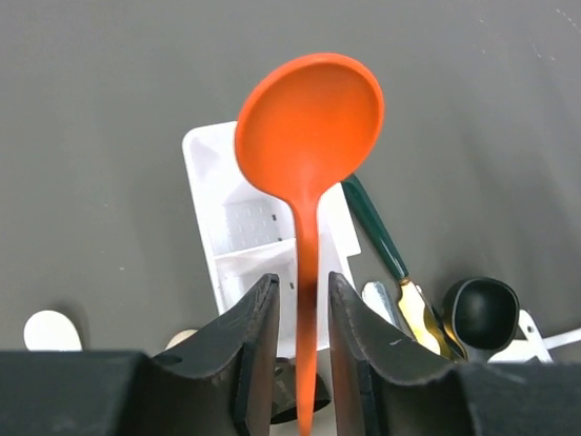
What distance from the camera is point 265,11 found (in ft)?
1.015

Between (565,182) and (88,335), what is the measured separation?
35.3cm

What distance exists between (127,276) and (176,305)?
0.114ft

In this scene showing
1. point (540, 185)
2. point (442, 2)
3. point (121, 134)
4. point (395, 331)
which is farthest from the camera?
point (442, 2)

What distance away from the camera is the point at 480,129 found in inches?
12.28

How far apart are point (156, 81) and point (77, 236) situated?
116 mm

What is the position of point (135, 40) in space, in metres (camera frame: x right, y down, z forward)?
(-0.108, -0.123, 0.289)

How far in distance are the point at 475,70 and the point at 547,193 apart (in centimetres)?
11.1

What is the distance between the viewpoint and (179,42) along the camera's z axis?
29.4 cm

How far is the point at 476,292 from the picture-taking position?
0.259 metres

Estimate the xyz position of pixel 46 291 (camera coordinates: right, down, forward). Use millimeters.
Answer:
(-145, 44, 244)

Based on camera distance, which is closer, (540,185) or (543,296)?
(543,296)

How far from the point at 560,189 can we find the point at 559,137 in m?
0.043

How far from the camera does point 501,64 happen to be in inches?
12.95

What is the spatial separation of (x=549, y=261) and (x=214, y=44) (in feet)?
0.951

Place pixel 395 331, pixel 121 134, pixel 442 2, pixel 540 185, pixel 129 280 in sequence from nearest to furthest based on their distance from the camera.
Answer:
pixel 395 331, pixel 129 280, pixel 121 134, pixel 540 185, pixel 442 2

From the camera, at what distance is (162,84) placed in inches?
11.20

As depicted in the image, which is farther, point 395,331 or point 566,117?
point 566,117

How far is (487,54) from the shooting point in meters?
0.329

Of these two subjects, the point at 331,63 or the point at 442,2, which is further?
the point at 442,2

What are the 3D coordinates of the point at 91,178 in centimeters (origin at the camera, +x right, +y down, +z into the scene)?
(-12.7, -2.5, 26.3)

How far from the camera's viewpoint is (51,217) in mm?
254

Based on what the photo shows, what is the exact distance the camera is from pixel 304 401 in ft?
0.531
